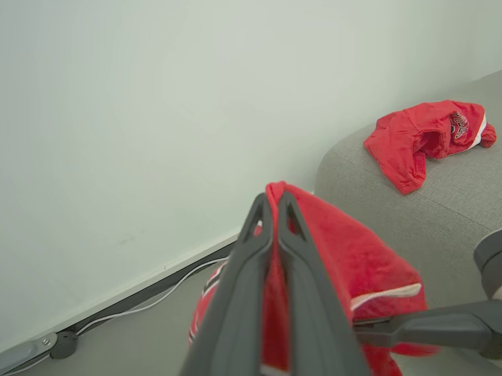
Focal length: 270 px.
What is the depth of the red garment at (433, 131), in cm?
45.9
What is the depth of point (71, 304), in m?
0.57
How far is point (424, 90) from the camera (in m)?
0.94
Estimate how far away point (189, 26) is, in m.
0.47
